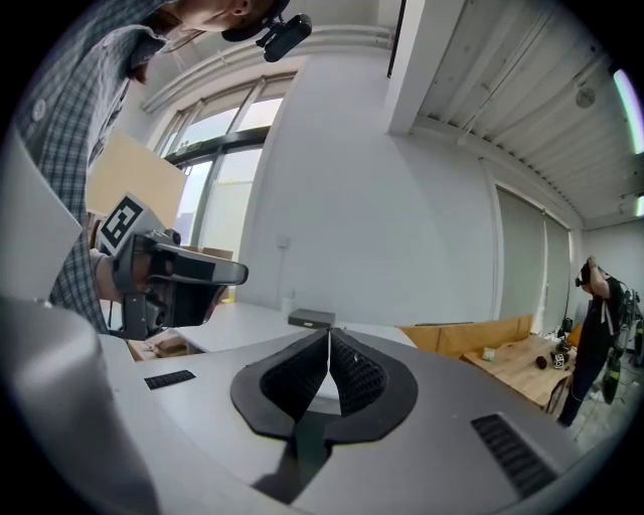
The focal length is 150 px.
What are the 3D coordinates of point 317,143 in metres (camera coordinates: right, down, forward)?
(-0.097, -1.007, 1.171)

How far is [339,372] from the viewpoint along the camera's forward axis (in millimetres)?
85

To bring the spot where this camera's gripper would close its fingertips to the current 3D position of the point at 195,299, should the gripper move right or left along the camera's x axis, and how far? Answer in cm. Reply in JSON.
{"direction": "left", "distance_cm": 14.5}

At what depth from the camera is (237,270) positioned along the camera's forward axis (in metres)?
0.147

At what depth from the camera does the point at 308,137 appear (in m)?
1.186

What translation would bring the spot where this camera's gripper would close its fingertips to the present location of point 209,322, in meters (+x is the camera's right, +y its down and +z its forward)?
(-0.577, 0.275, 0.495)

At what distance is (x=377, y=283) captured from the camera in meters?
1.040

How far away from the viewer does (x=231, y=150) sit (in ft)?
5.445

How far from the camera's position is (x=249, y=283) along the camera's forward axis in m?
1.125

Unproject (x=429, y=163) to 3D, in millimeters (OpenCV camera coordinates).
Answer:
(902, -830, 1085)

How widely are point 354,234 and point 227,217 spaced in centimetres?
144.6

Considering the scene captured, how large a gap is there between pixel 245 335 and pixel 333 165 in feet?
4.257

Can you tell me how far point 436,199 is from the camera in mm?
1060

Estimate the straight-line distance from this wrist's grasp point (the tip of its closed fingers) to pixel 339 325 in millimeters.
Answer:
826

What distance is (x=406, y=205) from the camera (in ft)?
3.515

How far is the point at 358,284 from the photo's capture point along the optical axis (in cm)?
105.0

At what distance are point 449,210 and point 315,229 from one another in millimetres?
1125

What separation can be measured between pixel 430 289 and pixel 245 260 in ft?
4.794

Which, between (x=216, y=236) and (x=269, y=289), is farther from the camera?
(x=216, y=236)

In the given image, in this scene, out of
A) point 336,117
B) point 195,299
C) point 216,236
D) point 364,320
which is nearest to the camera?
point 195,299

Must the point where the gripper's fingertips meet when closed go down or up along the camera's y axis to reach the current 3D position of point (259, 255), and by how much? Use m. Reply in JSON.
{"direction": "up", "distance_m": 0.053}

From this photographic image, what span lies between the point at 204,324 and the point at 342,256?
3.002 ft

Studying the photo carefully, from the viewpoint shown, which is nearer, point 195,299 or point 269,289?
point 195,299

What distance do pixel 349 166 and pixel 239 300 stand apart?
1414mm

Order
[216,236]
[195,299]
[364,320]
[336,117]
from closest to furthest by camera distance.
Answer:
1. [195,299]
2. [364,320]
3. [336,117]
4. [216,236]

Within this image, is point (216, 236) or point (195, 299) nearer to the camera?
point (195, 299)

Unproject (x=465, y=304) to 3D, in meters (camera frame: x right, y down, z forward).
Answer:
(1.143, 0.403, 0.978)
